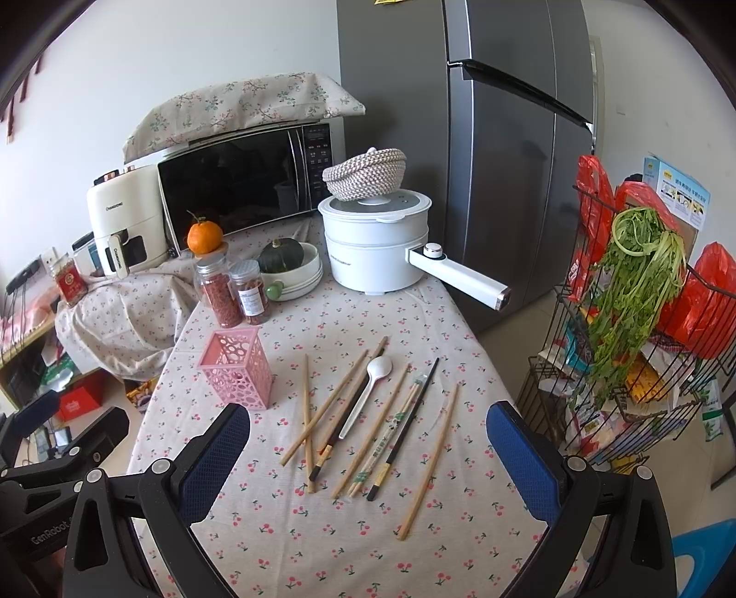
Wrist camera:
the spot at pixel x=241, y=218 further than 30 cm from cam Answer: Yes.
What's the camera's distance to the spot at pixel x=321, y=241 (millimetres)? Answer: Roughly 816 mm.
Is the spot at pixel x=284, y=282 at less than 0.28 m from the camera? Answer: No.
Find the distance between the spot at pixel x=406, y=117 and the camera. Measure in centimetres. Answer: I'd estimate 58.9 cm.
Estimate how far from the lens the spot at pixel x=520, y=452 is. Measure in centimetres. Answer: The spot at pixel x=520, y=452 sits about 7.8 cm away.
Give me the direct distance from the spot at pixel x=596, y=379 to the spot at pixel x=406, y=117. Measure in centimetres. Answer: It comes to 71.0 cm.
